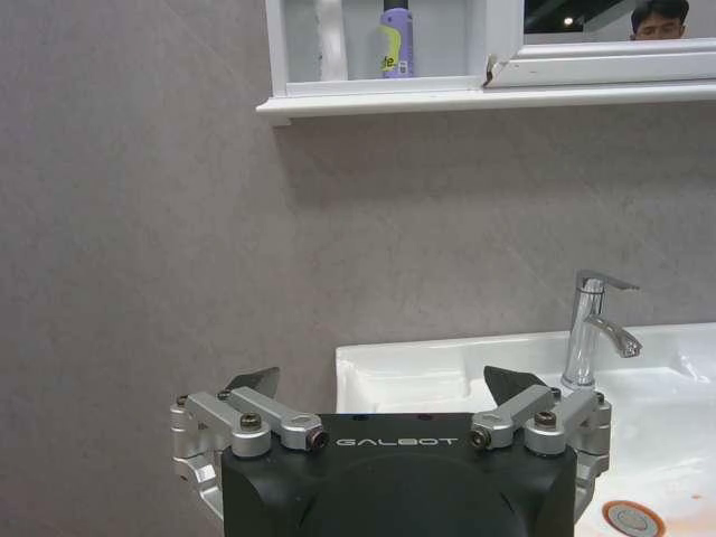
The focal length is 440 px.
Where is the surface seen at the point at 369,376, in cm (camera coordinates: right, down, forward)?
(1.6, 16.5, 70.8)

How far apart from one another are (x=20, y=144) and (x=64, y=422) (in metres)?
0.463

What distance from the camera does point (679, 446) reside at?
64.9 centimetres

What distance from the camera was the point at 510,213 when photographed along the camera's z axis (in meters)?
0.707

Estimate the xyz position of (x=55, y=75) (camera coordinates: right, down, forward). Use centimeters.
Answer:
(-44.3, -28.9, 63.3)

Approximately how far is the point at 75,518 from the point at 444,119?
955 mm

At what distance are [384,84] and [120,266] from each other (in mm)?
494

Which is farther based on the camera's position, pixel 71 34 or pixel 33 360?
pixel 33 360

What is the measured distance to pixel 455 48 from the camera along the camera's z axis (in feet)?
2.133

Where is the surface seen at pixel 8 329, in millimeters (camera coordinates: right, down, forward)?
(-577, 91, 714)

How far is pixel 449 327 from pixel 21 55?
0.763 metres

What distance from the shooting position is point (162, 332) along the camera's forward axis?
72.6 cm

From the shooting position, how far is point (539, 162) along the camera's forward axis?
27.20 inches

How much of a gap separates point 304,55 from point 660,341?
2.440 feet

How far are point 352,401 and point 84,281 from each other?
1.543ft

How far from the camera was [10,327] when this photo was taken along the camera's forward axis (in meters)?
0.713

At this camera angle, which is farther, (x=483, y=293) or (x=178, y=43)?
(x=483, y=293)

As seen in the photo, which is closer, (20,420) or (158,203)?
(158,203)

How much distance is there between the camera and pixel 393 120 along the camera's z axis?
0.666 meters

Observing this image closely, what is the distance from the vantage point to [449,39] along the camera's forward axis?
0.647m

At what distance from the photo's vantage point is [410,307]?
735 millimetres
